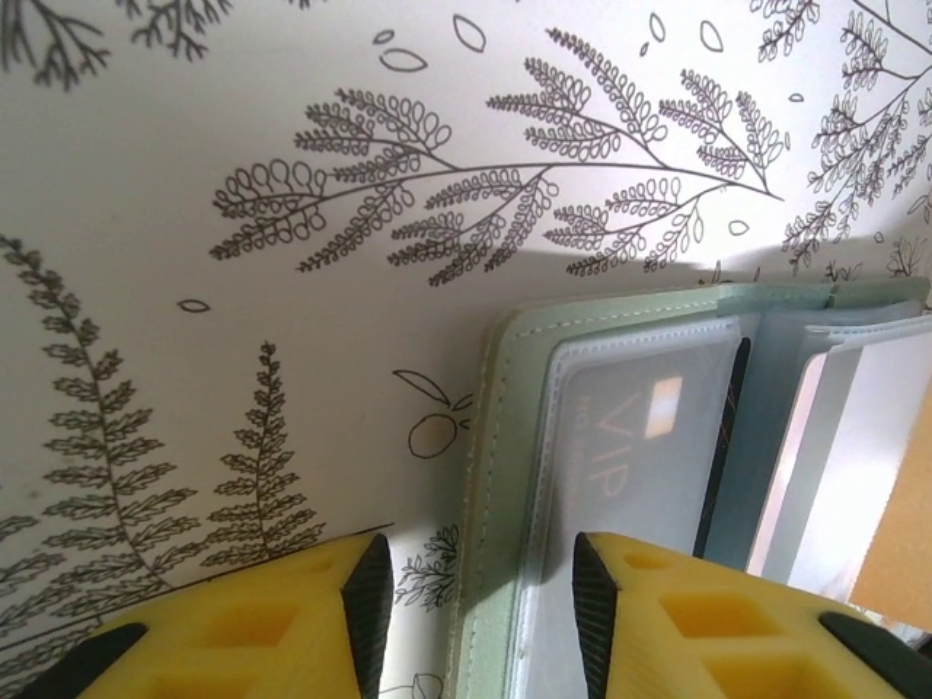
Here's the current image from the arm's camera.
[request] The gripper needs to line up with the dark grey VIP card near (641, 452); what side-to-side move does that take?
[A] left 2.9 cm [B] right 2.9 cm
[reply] [B] right 2.9 cm
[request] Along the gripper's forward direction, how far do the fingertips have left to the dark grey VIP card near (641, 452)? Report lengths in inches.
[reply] 0.6 in
